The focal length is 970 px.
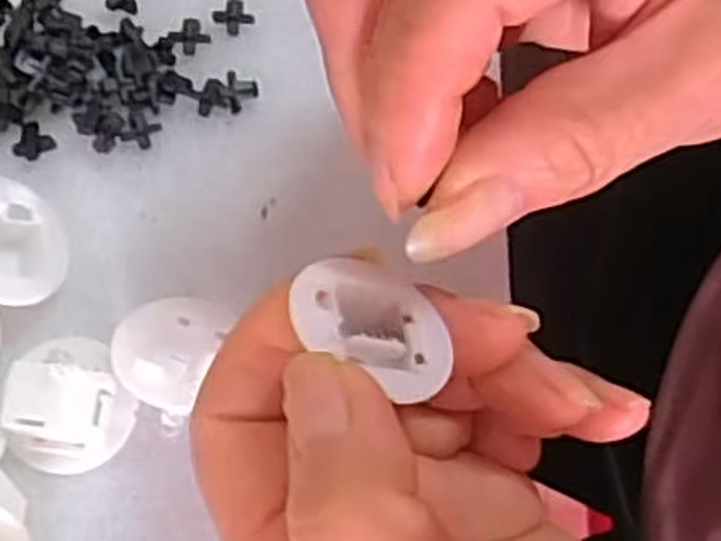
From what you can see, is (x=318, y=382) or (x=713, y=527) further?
(x=713, y=527)

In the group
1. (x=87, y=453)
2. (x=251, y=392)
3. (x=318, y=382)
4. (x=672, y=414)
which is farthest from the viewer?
(x=672, y=414)

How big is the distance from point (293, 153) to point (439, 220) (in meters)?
0.096

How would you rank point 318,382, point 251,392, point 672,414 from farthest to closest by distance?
point 672,414 → point 251,392 → point 318,382

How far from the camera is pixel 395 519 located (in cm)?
14.8

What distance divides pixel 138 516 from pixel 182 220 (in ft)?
0.247

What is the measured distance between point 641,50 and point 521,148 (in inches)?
1.08

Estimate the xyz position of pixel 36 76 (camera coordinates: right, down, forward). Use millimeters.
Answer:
(-84, -50, 250)

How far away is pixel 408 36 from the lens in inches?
6.07

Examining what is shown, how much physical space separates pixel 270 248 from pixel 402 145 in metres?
0.093

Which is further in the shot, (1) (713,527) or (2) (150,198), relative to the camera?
(1) (713,527)

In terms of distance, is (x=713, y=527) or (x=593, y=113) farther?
(x=713, y=527)

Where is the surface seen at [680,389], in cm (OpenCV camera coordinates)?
(12.1, 4.5, 36.9)

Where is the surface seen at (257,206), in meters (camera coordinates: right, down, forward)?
(-0.027, -0.017, 0.253)

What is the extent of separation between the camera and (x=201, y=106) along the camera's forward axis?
10.17 inches

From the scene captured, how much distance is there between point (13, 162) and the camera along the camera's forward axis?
0.829 ft

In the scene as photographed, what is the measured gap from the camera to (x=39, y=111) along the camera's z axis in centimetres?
25.4

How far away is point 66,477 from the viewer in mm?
227

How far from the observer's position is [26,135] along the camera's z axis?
0.252 meters

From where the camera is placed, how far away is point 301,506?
0.497 feet

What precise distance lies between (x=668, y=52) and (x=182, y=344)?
124 millimetres

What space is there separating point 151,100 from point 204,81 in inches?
0.60

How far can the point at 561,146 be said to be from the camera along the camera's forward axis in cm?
17.0
